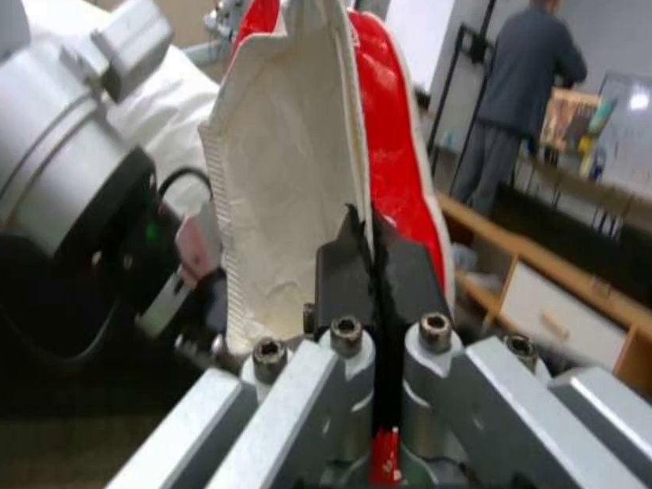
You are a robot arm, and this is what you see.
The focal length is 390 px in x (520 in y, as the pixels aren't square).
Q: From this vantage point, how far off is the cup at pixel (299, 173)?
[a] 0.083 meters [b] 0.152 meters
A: b
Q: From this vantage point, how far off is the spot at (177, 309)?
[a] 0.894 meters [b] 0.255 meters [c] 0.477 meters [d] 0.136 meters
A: b
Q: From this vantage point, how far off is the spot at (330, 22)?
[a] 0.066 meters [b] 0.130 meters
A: b
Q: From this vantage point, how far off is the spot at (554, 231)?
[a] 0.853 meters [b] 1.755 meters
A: b
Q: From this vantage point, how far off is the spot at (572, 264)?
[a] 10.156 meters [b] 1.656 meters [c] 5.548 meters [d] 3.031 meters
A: b
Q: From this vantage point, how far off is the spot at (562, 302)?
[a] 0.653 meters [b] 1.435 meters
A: b
